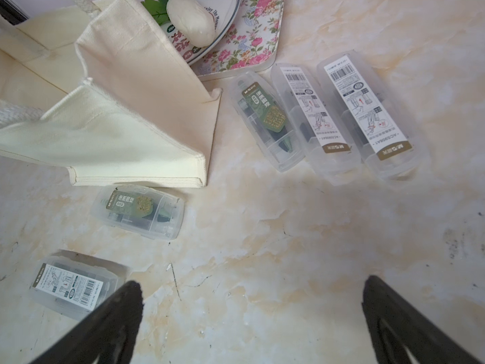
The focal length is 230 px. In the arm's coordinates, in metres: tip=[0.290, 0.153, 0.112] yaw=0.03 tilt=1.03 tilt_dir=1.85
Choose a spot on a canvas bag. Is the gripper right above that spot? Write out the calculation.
Canvas bag: pixel (126, 126)
Where the gripper would land: (302, 297)
Error right in the image ≈ -0.116 m
Error up in the image ≈ 0.116 m
Image right, in the arm's axes = (cos(yaw), sin(yaw)) = (cos(0.03), sin(0.03)) = (1.000, 0.030)
Image up, in the arm's axes = (-sin(yaw), cos(yaw)) = (-0.030, 1.000)
Move = error right · image right + error up · image up = -0.116 · (1.000, 0.030) + 0.116 · (-0.030, 1.000) = (-0.119, 0.113) m
Target = tip + move = (0.290, 0.153) + (-0.119, 0.113) = (0.171, 0.266) m
Distance to move = √((-0.119)² + 0.113²) = 0.164 m
Lined up (within 0.02 m)? 0.164 ≥ 0.02, so no
